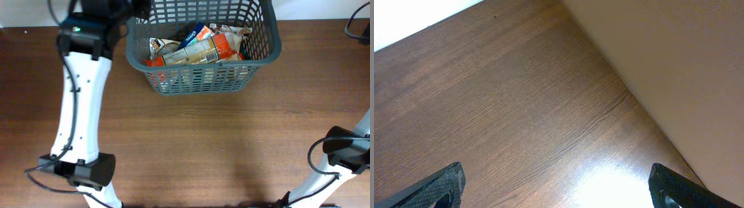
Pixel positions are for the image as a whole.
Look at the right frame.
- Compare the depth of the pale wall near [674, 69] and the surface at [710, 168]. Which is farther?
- the surface at [710, 168]
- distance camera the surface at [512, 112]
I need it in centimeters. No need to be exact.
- 43 cm
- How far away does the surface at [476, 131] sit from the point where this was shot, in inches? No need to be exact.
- 16 in
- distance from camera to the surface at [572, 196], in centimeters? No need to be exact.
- 41 cm
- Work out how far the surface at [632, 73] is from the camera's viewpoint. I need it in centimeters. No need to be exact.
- 46 cm
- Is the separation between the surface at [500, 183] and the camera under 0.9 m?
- yes
